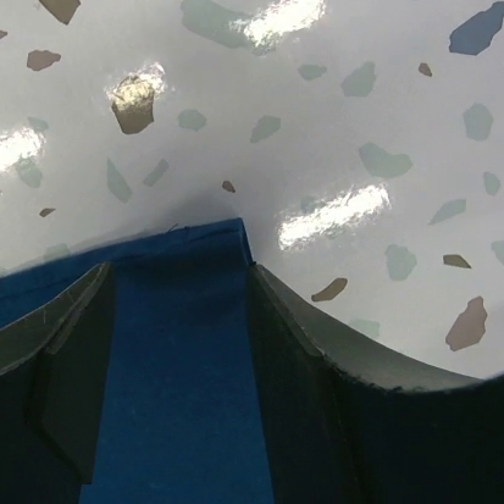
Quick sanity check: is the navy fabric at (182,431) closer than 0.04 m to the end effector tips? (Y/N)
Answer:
N
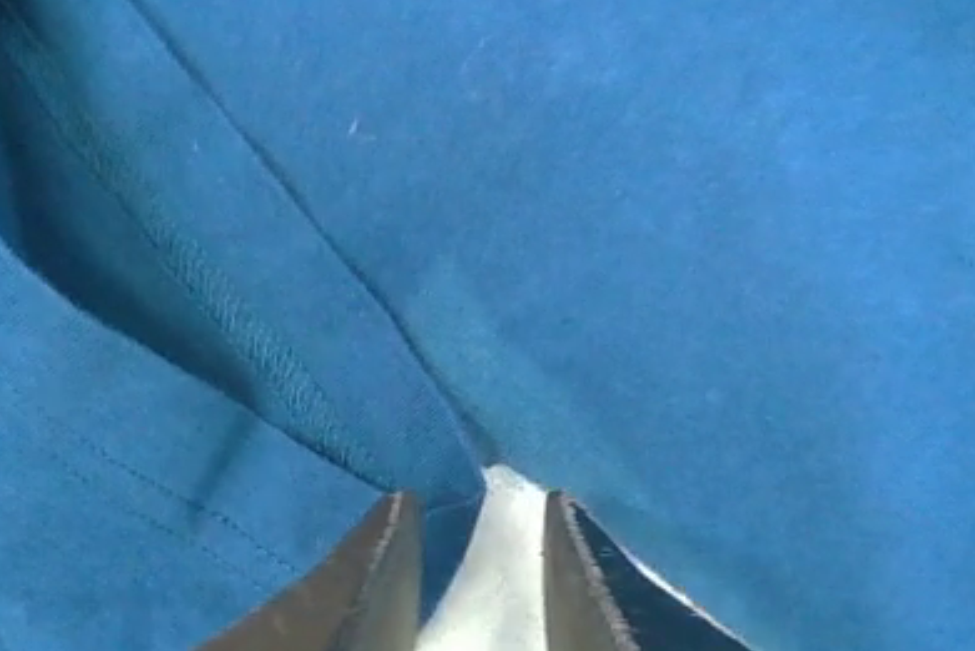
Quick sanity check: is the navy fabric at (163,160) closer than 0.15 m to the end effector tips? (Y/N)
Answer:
Y
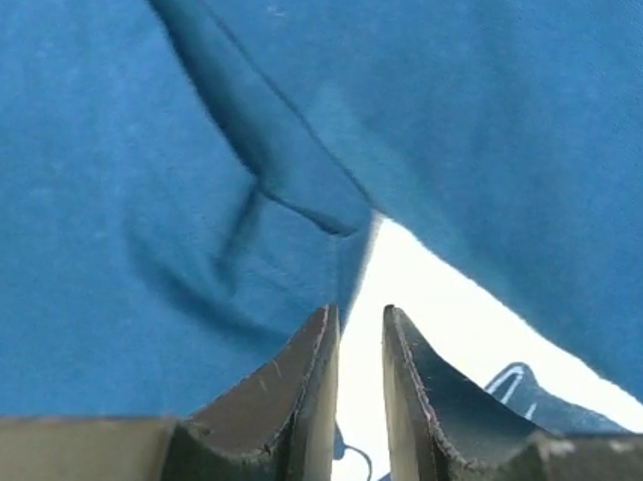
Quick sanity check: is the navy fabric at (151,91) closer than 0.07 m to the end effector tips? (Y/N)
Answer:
N
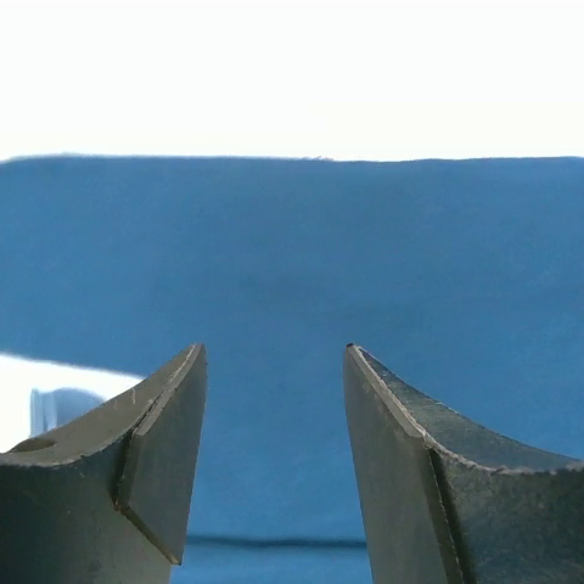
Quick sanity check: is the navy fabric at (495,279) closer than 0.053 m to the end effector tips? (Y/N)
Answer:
N
